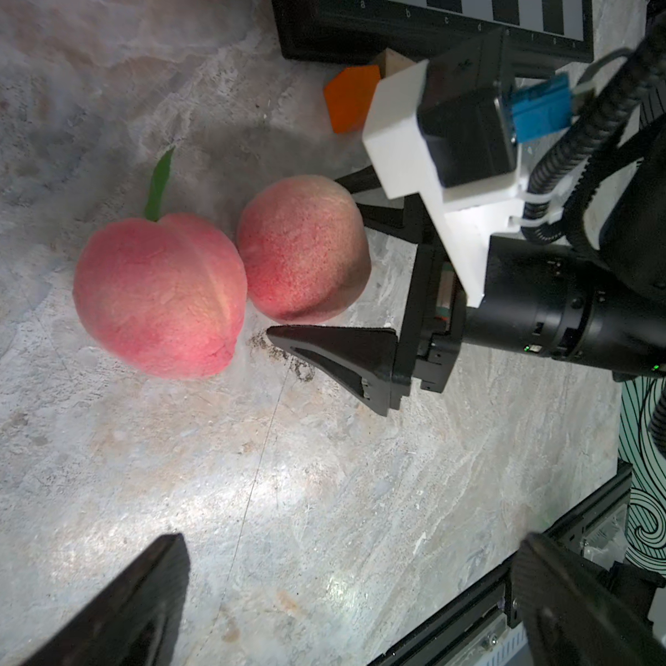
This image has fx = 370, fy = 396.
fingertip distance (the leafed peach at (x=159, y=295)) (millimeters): 125
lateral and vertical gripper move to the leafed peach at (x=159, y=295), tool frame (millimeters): left by 82 / up by 31
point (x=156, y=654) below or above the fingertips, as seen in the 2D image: below
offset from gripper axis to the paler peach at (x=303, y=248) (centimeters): left by 2 / up by 4
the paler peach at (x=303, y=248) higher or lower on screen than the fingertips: higher
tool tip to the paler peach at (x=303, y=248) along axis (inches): 5
